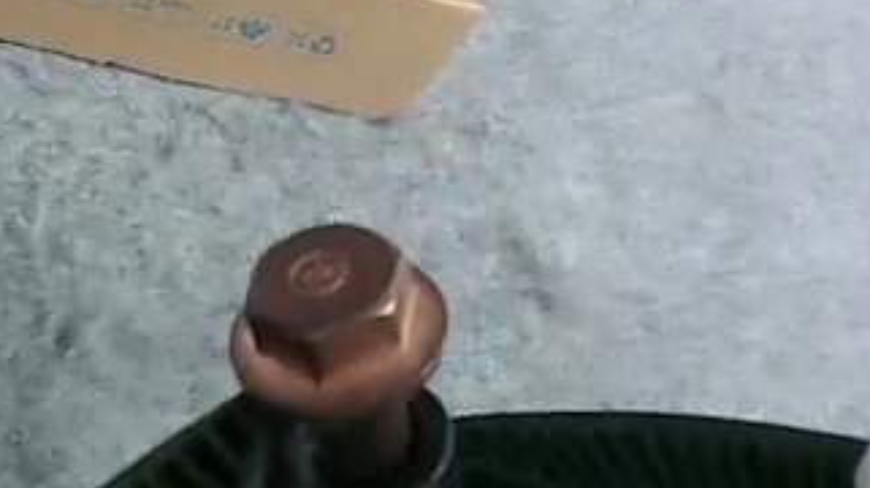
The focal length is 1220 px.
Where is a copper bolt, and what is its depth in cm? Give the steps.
Pixel: (342, 323)
Edges: (240, 315), (428, 376)
Size in the image = √((428 - 240)² + (376 - 315)²) = 198 px
True size ≈ 1.8 cm
Depth = focal length · true size / size in the image = 1220 · 1.8 / 198 = 11.1 cm
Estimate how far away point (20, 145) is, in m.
0.302
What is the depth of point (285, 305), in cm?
11.1
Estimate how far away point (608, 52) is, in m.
0.458
